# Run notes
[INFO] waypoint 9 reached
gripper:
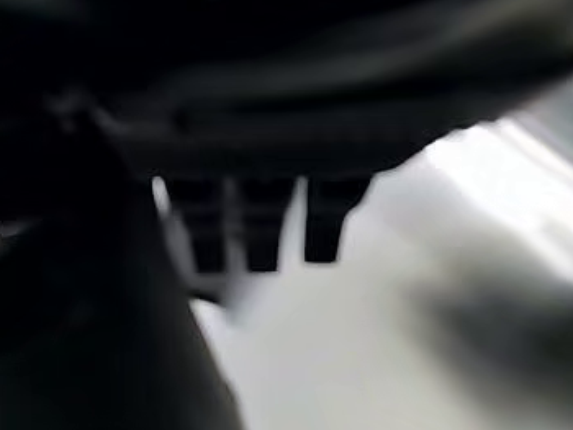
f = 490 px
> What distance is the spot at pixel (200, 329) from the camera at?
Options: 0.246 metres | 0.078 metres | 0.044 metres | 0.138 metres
0.078 metres
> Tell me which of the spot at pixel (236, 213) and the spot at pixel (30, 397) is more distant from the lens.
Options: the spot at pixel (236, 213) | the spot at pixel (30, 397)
the spot at pixel (236, 213)
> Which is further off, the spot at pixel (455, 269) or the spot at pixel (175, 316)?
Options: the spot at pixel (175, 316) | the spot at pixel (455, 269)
the spot at pixel (455, 269)
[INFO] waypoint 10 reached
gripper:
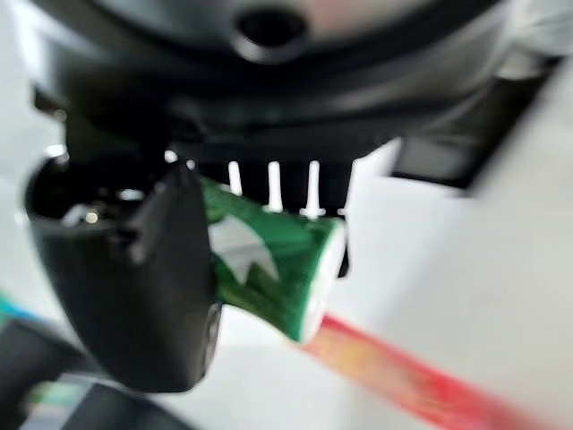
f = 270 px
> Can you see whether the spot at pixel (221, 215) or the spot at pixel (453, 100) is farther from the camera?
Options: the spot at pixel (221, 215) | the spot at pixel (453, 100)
the spot at pixel (221, 215)
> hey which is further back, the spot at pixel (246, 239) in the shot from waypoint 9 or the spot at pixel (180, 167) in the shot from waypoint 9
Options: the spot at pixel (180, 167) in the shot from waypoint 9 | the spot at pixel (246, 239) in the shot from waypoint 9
the spot at pixel (246, 239) in the shot from waypoint 9
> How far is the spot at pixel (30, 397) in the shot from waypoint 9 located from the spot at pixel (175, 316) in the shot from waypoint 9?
0.022 metres.
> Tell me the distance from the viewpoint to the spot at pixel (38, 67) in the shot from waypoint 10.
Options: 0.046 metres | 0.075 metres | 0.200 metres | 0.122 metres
0.046 metres
